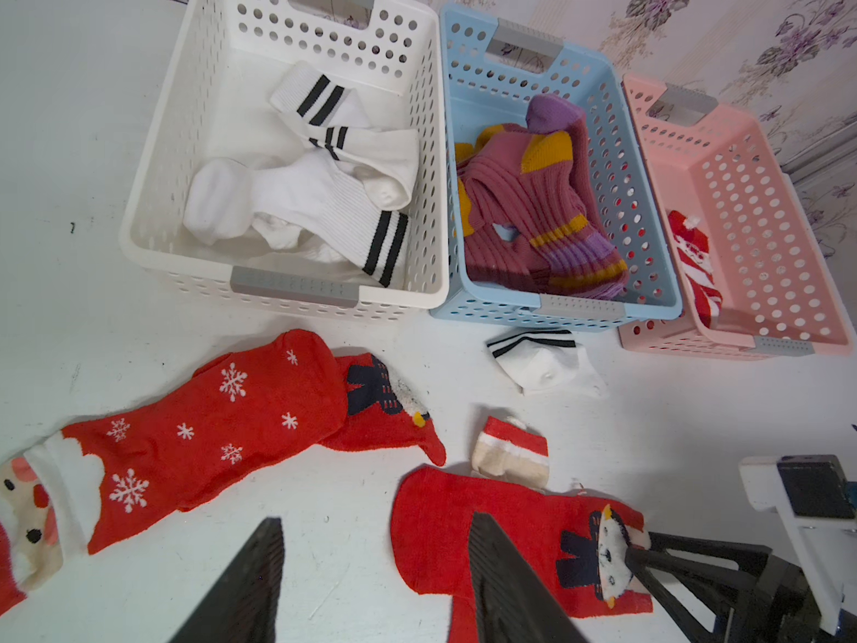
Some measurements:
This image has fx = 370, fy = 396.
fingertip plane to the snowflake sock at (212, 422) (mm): 139
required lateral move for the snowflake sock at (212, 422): left
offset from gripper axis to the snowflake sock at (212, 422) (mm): left by 116, down by 85
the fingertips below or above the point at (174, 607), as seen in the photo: above
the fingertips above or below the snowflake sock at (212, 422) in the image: below
